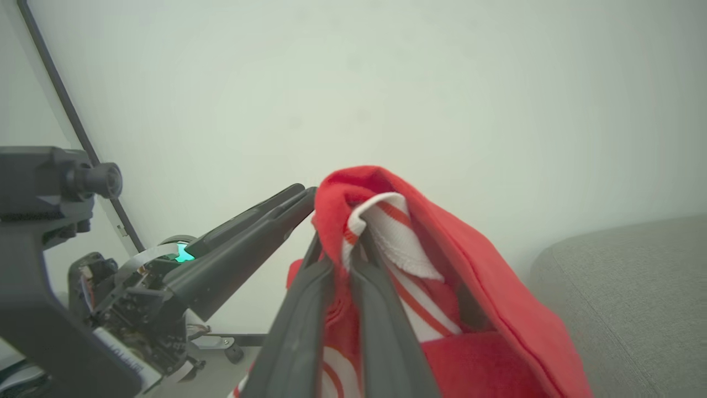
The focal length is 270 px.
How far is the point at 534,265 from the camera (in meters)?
0.527

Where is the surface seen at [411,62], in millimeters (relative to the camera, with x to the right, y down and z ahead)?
(99, -280, 469)

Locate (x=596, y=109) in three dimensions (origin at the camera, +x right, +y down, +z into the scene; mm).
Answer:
(393, -181, 419)

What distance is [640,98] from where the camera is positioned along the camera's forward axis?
0.394 m

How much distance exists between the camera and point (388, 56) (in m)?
0.475

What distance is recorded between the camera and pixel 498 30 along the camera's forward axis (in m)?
0.417

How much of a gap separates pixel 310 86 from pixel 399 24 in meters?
0.196

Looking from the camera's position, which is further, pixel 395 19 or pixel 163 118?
pixel 163 118

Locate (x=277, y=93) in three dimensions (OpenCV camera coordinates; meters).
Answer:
(-0.162, -0.265, 0.552)

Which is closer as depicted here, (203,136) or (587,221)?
(587,221)

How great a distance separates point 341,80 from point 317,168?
0.605 feet

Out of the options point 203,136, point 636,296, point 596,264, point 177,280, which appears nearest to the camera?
point 177,280

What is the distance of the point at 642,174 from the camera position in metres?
0.434

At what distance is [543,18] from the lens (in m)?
0.394

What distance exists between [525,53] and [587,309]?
0.396 metres

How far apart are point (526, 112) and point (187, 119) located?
0.719 meters

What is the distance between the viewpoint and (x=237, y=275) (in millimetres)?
124

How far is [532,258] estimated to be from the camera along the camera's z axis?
54.6 cm

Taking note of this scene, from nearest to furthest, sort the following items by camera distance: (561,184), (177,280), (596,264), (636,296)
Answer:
1. (177,280)
2. (636,296)
3. (596,264)
4. (561,184)

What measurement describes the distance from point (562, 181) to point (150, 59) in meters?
0.898

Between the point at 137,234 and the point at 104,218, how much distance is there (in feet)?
0.365

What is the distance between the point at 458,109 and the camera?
47.9 centimetres

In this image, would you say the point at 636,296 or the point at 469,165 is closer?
the point at 636,296
